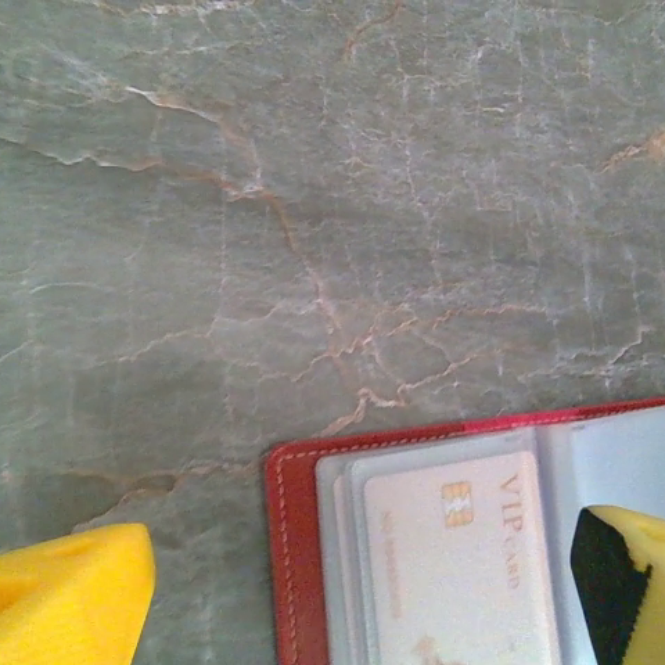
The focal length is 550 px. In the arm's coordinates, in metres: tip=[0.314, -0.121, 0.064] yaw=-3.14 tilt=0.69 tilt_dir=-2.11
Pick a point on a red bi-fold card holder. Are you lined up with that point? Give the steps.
Red bi-fold card holder: at (646, 456)
Where the gripper would land if it went straight down: (285, 490)
Offset right in the picture ≈ 0.117 m
Offset up in the picture ≈ 0.004 m
Picture right, in the arm's axes = (cos(yaw), sin(yaw)) = (cos(-3.14), sin(-3.14)) = (-1.000, -0.002)
Picture up, in the arm's axes = (-sin(yaw), cos(yaw)) = (0.002, -1.000)
Move = offset right × picture right + offset up × picture up = 0.117 × (-1.000, -0.002) + 0.004 × (0.002, -1.000) = (-0.117, -0.004) m
New position = tip + move = (0.314, -0.121) + (-0.117, -0.004) = (0.197, -0.125) m
Distance to move = √((-0.117)² + (-0.004)²) = 0.117 m
Lined up (within 0.02 m)? 0.117 ≥ 0.02, so no
